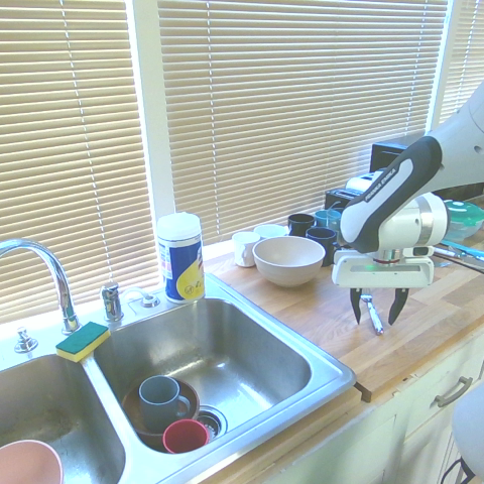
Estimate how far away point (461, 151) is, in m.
0.502
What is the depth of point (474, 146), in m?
0.489
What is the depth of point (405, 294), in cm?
85.3
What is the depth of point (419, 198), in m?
0.686
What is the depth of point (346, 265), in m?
0.834
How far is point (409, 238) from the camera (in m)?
0.676
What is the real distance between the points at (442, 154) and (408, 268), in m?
0.368
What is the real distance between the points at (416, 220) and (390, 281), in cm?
21.1
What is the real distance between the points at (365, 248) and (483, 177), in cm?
20.8
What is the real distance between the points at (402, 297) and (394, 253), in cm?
12.9
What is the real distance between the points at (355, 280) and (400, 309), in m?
0.126
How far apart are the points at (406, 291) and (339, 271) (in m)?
0.153
